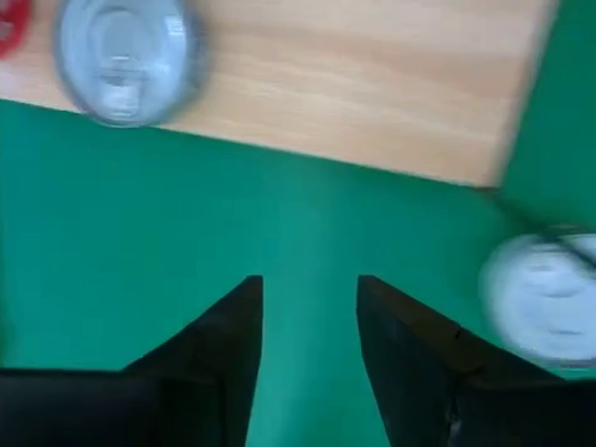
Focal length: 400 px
Ranking the spot at pixel <209, 369> and the spot at pixel <176, 276> by depth, the farther comes out as the spot at pixel <176, 276>.
Between the spot at pixel <584, 227> and the spot at pixel <13, 133>, the nearer to the camera turns out to be the spot at pixel <584, 227>.
From the camera's viewpoint, the farther of the spot at pixel <574, 301> and the spot at pixel <108, 263> is the spot at pixel <108, 263>.
The spot at pixel <176, 276> and the spot at pixel <108, 263> are 6.4 cm apart.
The estimated depth of the spot at pixel <323, 380> from the camera is 32.9 cm.
The 3D distance between the spot at pixel <584, 227> and the spot at pixel <13, 133> comes to 43.2 cm.
